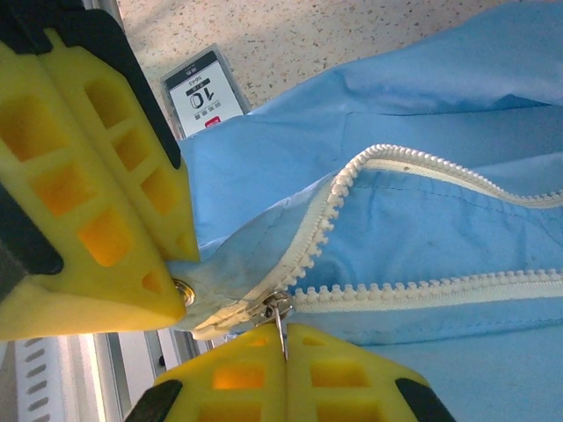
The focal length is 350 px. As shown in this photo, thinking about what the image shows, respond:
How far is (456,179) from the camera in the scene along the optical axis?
6.47 inches

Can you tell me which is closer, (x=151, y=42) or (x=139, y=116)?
(x=139, y=116)

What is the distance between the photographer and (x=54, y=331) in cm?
6.7

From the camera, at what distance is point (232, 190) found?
205 mm

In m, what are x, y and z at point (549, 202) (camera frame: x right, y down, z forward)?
(0.127, -0.006, 0.162)

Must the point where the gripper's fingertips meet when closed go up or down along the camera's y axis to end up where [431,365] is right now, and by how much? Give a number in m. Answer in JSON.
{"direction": "down", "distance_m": 0.032}

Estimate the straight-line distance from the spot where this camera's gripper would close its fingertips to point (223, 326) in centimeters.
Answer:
2.7

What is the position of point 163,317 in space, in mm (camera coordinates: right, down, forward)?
(-28, 24, 80)

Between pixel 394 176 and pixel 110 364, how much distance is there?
21.3 centimetres

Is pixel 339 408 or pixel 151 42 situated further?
pixel 151 42

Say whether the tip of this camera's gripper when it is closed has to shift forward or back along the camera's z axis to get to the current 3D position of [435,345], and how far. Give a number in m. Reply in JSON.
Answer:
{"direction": "forward", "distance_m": 0.062}

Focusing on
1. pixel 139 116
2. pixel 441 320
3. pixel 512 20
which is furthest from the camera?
pixel 512 20

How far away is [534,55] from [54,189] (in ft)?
0.70

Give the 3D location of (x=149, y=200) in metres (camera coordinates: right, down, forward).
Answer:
(-0.034, -0.004, 0.087)

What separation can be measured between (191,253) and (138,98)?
4.1 centimetres

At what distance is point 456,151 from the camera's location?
0.613ft

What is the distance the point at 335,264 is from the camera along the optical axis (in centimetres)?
16.5

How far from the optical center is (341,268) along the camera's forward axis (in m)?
0.16

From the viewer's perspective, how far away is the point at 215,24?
0.957 feet

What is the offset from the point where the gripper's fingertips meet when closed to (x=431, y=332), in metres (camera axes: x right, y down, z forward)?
(0.066, 0.019, 0.062)

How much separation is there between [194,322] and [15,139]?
6.7 centimetres

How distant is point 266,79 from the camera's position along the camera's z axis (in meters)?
0.26

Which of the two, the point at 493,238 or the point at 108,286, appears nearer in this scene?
the point at 108,286

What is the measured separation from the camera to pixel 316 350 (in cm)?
7.5

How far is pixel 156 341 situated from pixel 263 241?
149 mm

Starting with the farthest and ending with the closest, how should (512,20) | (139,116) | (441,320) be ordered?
1. (512,20)
2. (441,320)
3. (139,116)

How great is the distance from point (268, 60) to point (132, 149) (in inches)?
8.13
